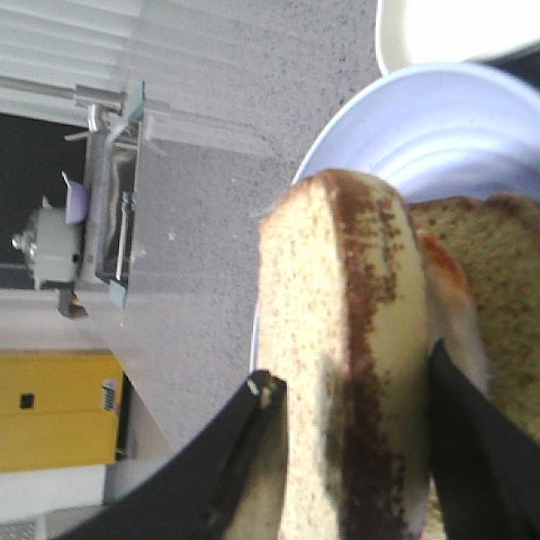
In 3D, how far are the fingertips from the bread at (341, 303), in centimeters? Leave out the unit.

2.6

